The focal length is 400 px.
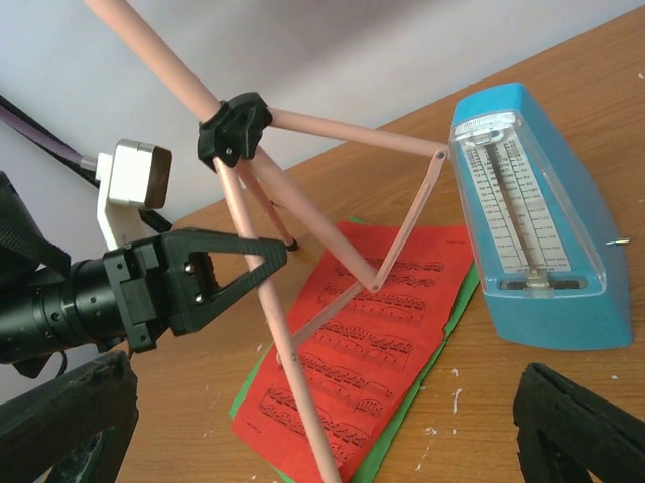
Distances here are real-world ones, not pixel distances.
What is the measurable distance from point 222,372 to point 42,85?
64.2cm

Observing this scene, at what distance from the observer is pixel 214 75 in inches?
25.64

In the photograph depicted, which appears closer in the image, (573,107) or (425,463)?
(425,463)

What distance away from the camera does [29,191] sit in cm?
79.3

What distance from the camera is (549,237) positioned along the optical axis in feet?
0.80

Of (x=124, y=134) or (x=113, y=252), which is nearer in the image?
(x=113, y=252)

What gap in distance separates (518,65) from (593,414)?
0.58 m

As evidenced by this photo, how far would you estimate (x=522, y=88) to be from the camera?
8.36 inches

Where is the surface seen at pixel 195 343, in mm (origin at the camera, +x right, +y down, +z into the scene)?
(-195, 159, 602)

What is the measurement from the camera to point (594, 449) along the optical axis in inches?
2.88

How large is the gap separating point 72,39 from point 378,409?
0.73m

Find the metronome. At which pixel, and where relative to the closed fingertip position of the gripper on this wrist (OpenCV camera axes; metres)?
(534, 222), offset (0.128, -0.043, 0.143)

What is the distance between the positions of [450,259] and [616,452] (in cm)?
35.3

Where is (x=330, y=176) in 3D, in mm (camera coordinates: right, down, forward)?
(13, -106, 662)

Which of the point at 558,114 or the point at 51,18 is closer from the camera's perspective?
the point at 558,114

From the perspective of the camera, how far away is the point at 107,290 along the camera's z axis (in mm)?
249

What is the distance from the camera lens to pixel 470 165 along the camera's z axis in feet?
0.76

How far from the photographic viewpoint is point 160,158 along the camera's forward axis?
0.841 feet
